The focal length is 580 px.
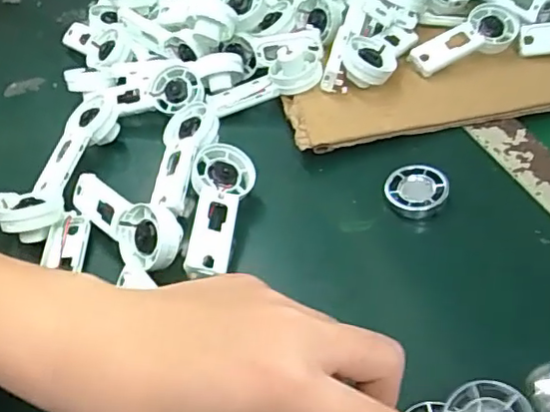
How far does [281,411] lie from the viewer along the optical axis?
20.3cm

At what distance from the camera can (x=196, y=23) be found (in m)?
0.46

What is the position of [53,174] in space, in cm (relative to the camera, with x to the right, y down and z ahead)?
(-15.0, -2.2, 39.8)

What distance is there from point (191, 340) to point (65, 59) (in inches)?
16.15

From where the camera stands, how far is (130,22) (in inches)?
20.20

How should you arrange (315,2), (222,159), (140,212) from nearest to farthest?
(140,212) → (222,159) → (315,2)

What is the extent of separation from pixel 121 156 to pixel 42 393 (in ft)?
0.86

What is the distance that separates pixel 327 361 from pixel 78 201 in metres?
0.23

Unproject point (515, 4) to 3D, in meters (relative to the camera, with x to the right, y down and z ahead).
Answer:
(0.195, -0.164, 0.472)

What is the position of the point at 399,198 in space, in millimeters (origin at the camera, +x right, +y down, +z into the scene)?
(80, -5, 370)

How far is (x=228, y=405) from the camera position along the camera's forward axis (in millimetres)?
204

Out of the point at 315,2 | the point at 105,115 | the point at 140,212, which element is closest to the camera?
the point at 140,212

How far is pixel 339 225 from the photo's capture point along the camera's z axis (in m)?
0.37

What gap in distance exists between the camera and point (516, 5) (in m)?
0.47

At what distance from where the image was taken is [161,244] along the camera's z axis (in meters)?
0.34

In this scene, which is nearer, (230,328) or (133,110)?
(230,328)

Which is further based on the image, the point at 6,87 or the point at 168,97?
the point at 6,87

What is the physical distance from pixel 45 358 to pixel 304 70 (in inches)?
11.58

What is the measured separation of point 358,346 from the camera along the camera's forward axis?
23.1 centimetres

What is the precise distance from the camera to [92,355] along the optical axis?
214 millimetres

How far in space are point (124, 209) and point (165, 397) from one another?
0.17 meters

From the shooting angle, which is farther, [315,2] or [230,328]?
[315,2]

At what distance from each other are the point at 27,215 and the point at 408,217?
0.767 ft
